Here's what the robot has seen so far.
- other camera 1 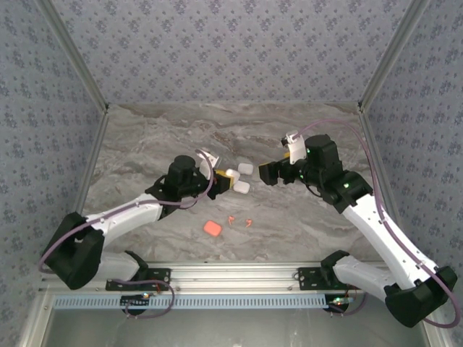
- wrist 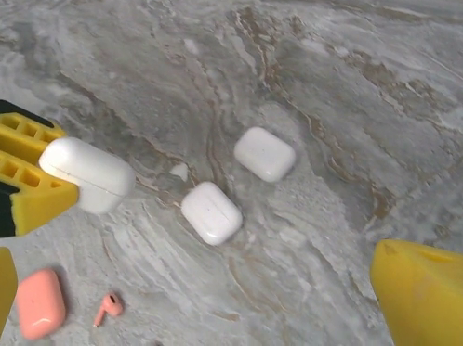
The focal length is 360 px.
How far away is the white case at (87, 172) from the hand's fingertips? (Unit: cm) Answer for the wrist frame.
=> about 13.7 centimetres
